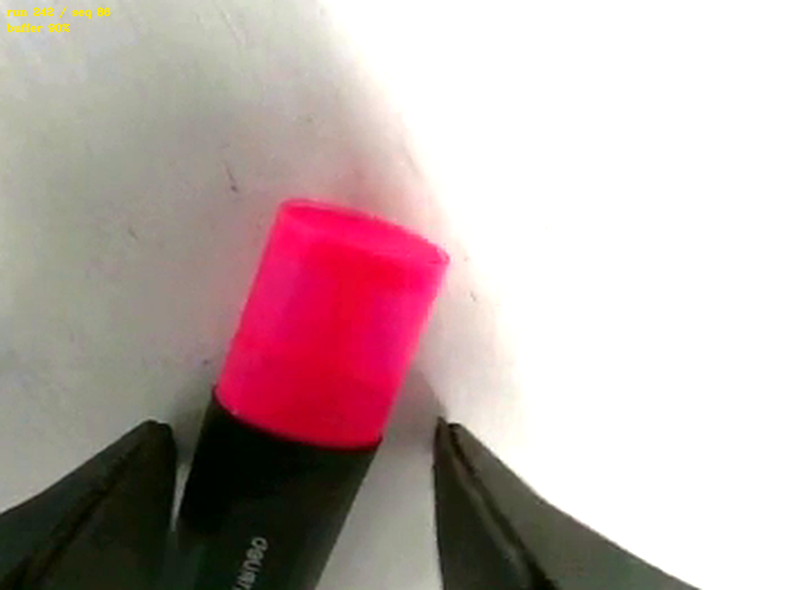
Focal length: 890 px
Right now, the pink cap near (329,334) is 3.3 cm from the gripper tips.
